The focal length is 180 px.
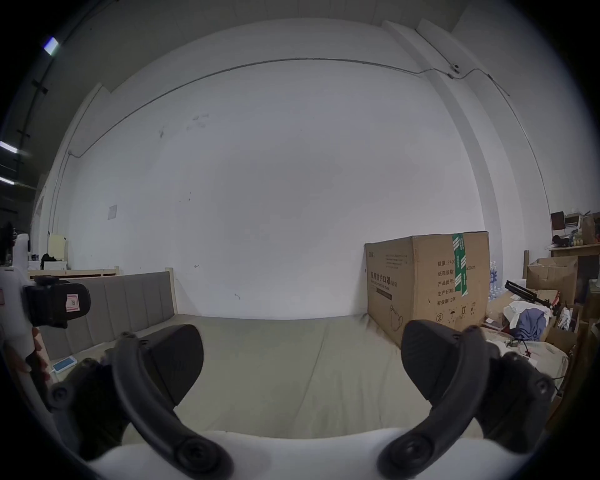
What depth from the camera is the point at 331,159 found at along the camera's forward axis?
1.258 meters

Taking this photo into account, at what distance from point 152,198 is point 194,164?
1.772 feet

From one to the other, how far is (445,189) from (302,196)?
132.4 centimetres

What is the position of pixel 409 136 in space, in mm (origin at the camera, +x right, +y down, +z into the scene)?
(1029, -969, 1270)

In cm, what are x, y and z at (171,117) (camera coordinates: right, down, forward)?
(-145.7, -140.1, 134.1)

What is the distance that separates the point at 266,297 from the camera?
1183 mm

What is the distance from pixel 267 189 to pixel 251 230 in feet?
1.060

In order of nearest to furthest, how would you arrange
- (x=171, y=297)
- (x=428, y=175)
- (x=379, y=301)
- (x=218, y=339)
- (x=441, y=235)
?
(x=441, y=235)
(x=218, y=339)
(x=379, y=301)
(x=171, y=297)
(x=428, y=175)

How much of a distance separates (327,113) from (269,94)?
60.5cm

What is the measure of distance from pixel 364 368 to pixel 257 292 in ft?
2.844

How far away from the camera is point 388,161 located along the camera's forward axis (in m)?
1.250

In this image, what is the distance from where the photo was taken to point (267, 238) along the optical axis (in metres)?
1.218

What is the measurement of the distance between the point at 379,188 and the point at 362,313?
932 millimetres

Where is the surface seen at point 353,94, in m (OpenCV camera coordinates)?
(0.529, -1.443, 1.315)

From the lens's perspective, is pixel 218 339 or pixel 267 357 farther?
pixel 218 339

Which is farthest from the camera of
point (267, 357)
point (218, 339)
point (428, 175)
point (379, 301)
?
point (428, 175)

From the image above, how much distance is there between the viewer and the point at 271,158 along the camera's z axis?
4.154ft

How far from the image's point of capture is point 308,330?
3.073 feet

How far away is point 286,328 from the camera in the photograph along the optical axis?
97.9 centimetres

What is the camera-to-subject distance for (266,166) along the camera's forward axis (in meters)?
1.262

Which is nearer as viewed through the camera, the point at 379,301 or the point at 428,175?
the point at 379,301

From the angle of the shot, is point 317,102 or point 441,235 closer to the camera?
point 441,235

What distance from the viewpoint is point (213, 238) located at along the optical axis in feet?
4.019
